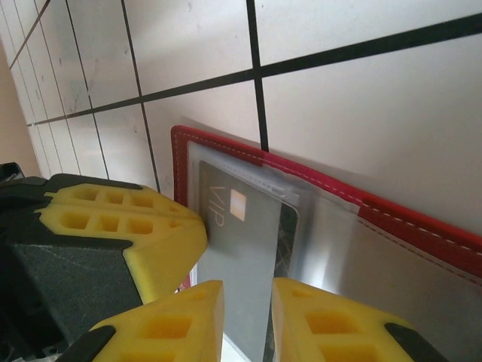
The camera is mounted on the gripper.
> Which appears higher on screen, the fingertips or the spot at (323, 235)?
the spot at (323, 235)
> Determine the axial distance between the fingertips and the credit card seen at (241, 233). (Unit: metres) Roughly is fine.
0.04 metres
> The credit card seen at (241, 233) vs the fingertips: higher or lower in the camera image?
higher
